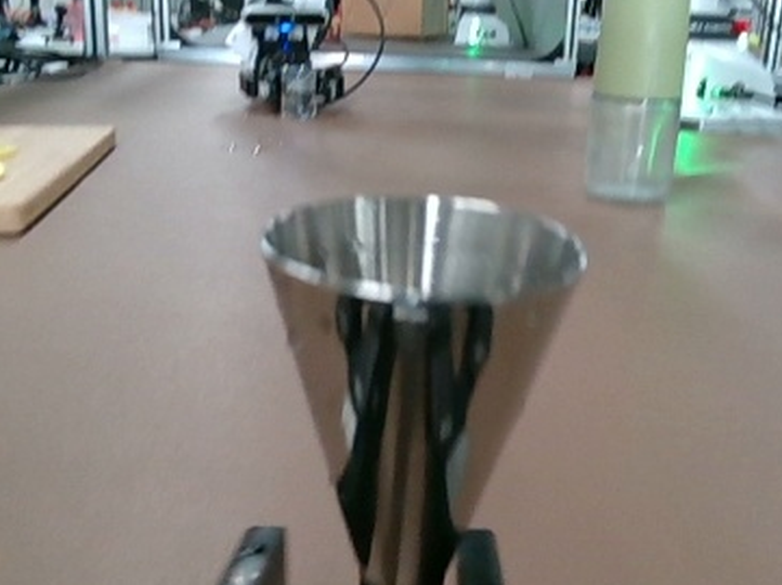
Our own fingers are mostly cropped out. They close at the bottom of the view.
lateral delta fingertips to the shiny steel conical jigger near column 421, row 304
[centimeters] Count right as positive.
1.0

